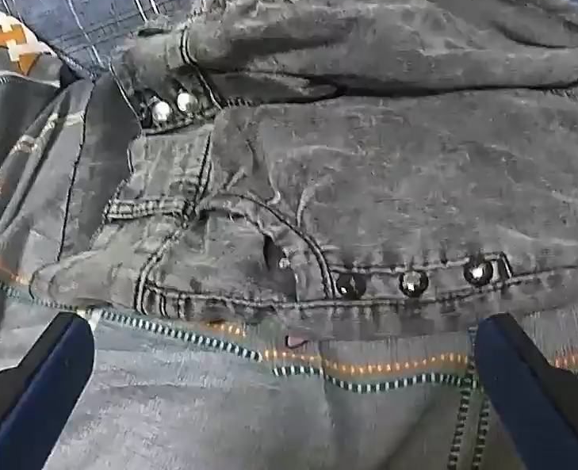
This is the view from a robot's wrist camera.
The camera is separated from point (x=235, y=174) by 11 inches.
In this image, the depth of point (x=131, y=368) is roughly 10 inches.
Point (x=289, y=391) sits 9 inches from the camera.
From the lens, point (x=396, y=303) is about 9 inches away.
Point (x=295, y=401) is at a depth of 9 inches.
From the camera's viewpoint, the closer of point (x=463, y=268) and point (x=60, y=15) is point (x=463, y=268).
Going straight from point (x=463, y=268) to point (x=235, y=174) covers 6 inches.
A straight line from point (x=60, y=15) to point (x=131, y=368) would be 16 inches long.
